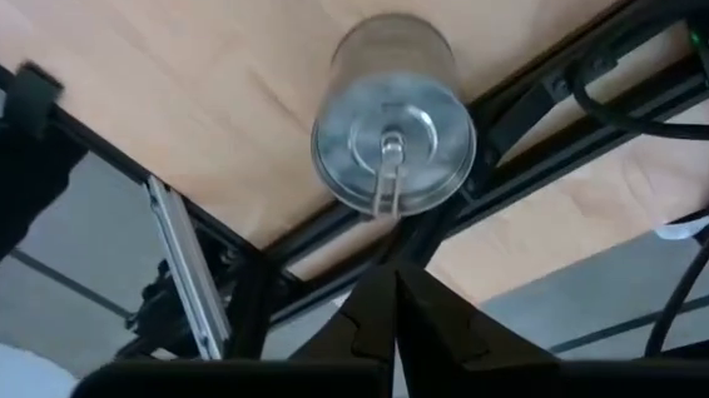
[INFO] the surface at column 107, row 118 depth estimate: 12 in
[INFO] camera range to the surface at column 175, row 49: 10 in
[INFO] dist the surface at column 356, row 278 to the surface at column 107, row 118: 9 in
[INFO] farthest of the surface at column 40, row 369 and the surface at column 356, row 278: The surface at column 40, row 369
